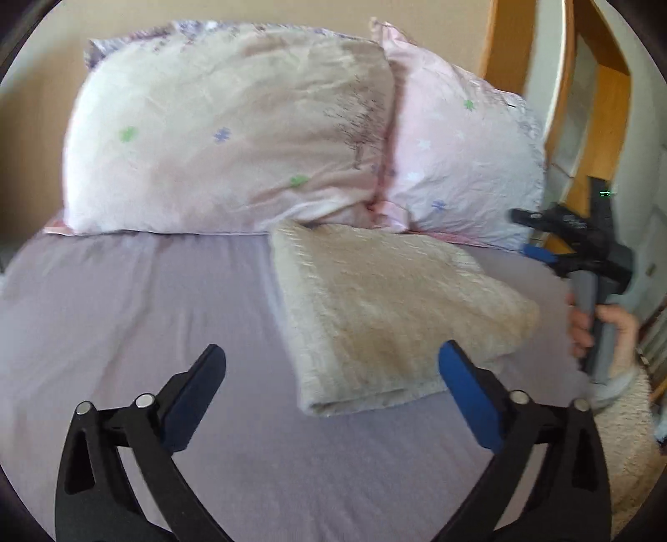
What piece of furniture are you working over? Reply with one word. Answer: Bed
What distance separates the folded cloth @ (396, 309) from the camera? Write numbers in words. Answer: Twenty centimetres.
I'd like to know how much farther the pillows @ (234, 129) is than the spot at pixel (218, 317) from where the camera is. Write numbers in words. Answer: Four centimetres.
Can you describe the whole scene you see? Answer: A folded cream cloth lies on a greyish-purple sheet, with two pale patterned pillows behind it against a tan backing. My two dark gripper fingers with blue pads reach in from the bottom. On the right, a person's hand holds another black and grey gripper device, with wood-trimmed furniture behind it.
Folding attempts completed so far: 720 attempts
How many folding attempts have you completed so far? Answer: 720 attempts
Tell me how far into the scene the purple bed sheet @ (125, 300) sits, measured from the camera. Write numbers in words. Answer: Twenty centimetres.
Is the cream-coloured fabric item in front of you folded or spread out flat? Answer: It is folded into a thick bundle.
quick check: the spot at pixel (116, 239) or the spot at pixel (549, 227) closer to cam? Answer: The spot at pixel (549, 227).
